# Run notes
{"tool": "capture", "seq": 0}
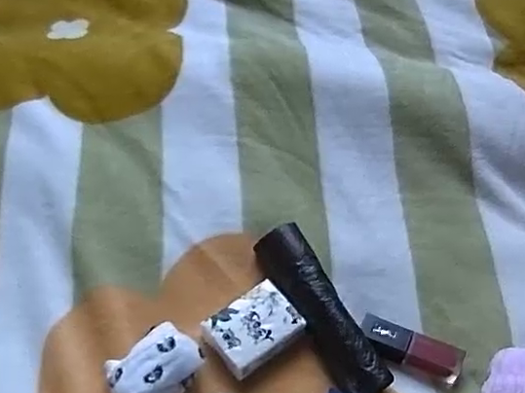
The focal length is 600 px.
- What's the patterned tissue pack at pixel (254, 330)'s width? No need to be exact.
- 3 inches.
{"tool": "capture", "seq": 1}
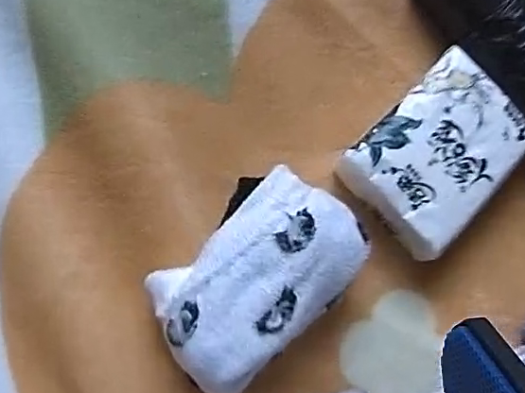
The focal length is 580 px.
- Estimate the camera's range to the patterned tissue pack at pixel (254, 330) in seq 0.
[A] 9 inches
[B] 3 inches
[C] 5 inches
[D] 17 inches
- D
